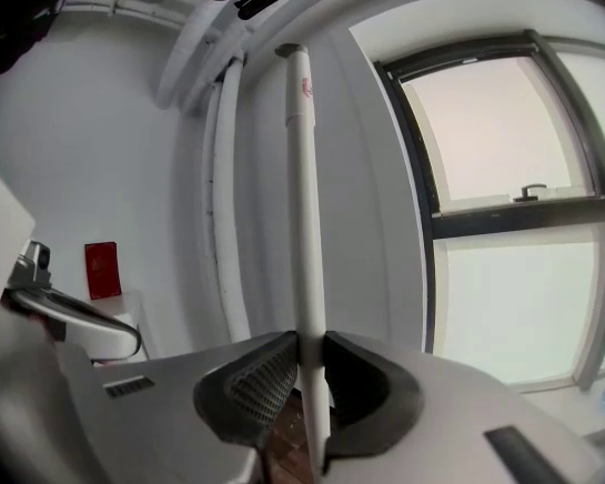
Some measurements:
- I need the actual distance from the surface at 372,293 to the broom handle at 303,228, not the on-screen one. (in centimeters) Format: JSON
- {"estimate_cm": 43.8}
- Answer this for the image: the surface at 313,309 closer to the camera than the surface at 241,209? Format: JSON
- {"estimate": true}
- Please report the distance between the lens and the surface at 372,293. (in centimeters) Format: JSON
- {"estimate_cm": 45.6}
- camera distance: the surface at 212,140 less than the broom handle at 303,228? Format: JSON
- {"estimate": false}
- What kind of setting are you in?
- Indoors, in a white-walled room
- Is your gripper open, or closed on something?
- My gripper is closed around a white pole.
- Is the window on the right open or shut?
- The window looks shut.
